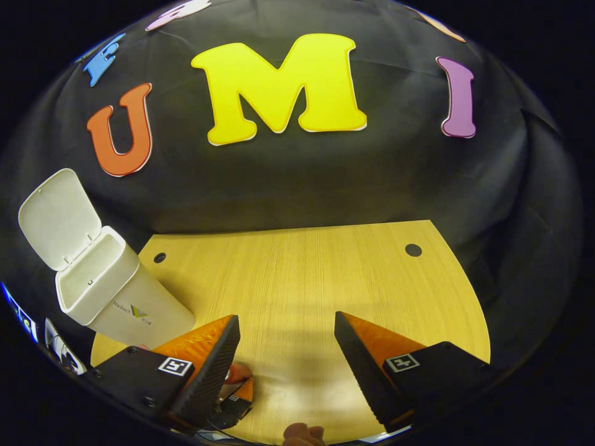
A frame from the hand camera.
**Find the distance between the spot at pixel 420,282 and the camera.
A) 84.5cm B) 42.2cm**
B

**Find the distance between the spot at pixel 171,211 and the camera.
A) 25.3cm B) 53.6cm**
B

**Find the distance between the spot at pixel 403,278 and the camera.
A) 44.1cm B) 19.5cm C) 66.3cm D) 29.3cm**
A

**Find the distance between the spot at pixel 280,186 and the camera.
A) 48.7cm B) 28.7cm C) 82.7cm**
A

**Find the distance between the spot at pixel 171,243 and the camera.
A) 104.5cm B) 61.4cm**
B

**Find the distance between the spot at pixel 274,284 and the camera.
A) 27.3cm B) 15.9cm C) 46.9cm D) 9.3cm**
C

